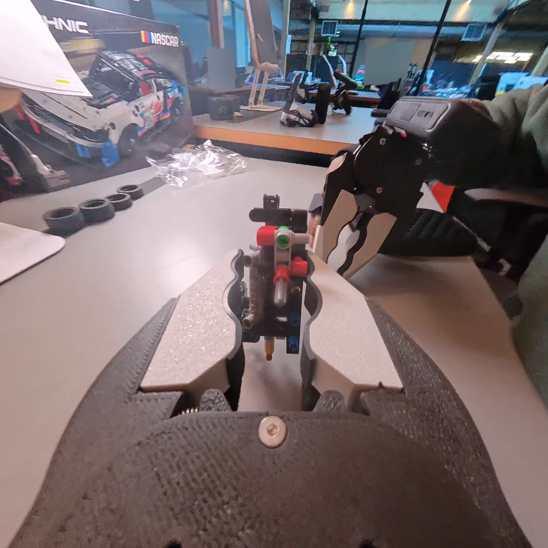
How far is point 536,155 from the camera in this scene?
0.288 meters

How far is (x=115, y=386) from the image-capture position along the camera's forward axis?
62mm

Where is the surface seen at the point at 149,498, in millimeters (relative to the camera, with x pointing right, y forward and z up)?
(-22, 41, -40)

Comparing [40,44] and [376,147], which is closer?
[376,147]

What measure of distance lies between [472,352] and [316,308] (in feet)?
0.711

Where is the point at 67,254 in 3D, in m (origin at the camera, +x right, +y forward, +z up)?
(-0.267, 0.297, 0.026)

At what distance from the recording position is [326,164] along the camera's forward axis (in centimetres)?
66.4

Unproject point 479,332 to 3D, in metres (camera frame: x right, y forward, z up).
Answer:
(0.211, 0.236, -0.060)

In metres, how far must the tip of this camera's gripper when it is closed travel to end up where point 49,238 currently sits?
0.350

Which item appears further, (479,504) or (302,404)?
(302,404)

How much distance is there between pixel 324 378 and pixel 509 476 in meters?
0.187

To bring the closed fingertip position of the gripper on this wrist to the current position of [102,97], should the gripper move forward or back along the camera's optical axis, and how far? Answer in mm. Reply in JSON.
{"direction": "forward", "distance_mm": 291}

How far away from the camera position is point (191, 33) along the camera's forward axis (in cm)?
303.2

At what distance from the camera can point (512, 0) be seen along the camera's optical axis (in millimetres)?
4593

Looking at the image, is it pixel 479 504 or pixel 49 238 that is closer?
pixel 479 504

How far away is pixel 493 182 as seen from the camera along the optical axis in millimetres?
325

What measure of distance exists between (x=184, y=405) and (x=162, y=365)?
0.045 ft

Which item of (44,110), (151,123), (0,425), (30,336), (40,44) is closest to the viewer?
(0,425)

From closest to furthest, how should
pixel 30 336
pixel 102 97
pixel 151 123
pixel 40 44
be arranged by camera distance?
pixel 30 336 → pixel 40 44 → pixel 102 97 → pixel 151 123

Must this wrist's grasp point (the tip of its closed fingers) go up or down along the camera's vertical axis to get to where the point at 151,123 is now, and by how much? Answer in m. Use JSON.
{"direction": "up", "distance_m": 0.338}

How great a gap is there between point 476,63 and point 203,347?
25.297 ft

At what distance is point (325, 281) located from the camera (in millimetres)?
104

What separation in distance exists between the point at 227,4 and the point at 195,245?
618.7 cm

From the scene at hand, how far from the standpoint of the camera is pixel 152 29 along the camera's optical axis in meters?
0.475

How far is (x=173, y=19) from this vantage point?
2926 mm

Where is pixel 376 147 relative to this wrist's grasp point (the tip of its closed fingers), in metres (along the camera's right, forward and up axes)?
(0.094, 0.059, 0.102)

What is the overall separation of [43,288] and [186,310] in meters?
0.270
